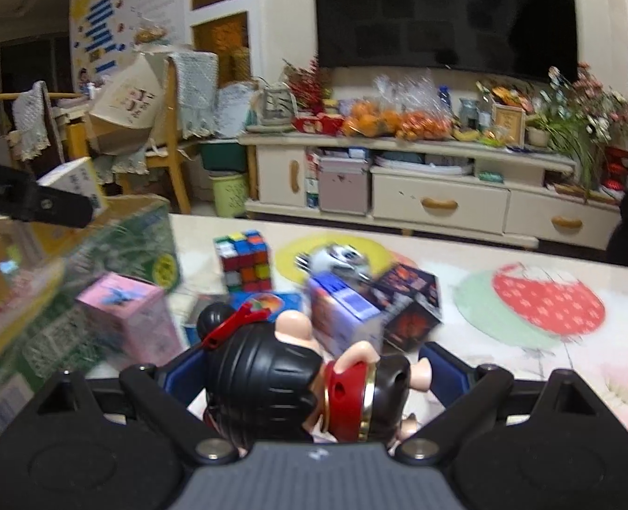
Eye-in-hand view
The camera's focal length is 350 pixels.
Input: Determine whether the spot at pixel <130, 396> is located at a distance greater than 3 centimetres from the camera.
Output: Yes
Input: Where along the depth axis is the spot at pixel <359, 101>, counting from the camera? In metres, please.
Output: Measured from the camera, the spot at pixel <359, 101> is 1.199 metres away.
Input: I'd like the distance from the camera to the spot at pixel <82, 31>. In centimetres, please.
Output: The depth of the spot at pixel <82, 31> is 181.2 centimetres.
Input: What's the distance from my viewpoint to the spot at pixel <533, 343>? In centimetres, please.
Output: The spot at pixel <533, 343> is at a depth of 24.7 centimetres.
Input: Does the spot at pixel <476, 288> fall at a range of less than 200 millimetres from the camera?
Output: No
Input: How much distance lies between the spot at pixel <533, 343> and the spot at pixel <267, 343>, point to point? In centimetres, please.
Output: Measured in 3D, the distance from the spot at pixel <533, 343> to the spot at pixel <267, 343> is 25.4 centimetres.
